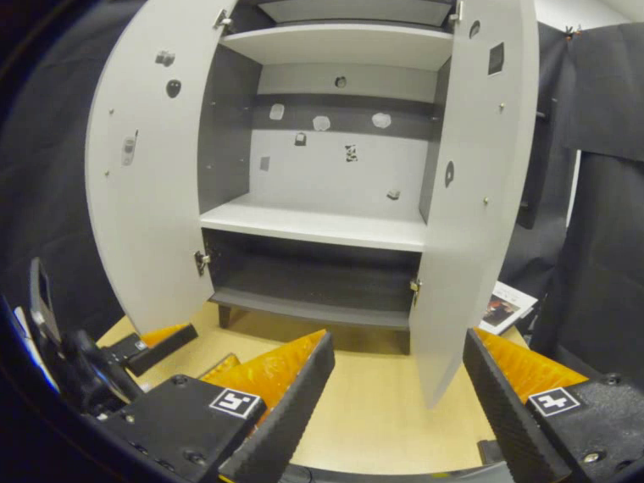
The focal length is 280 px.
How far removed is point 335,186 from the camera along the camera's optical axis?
71.4cm

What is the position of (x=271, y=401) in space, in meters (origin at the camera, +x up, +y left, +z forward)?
(-0.068, 0.024, 0.087)

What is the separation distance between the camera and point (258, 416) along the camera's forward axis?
0.07 metres

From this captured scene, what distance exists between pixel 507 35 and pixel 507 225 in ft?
0.69

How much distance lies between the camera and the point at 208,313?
697mm

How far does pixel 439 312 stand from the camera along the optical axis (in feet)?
1.11

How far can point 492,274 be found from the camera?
0.665 feet

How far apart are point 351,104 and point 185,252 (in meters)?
0.55

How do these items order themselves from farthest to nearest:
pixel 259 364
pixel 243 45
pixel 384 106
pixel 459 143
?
pixel 384 106, pixel 243 45, pixel 459 143, pixel 259 364

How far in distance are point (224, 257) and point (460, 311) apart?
56.5 cm

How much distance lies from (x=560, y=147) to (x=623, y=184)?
0.34 metres

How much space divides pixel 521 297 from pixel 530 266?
18.42 inches

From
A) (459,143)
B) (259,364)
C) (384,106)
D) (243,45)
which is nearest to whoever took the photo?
(259,364)

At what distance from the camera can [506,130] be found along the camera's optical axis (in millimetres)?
167

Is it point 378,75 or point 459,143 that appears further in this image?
point 378,75

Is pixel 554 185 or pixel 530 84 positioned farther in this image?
pixel 554 185

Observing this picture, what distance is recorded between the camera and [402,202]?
0.70m

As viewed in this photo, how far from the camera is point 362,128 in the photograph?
63.6 centimetres

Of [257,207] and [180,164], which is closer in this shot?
[180,164]

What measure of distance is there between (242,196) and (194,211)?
0.752ft

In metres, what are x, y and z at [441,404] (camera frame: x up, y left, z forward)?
(-0.385, -0.212, 0.422)

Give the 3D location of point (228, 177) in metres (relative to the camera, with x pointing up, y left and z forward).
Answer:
(0.173, 0.242, 0.637)

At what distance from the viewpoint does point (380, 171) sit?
0.67m
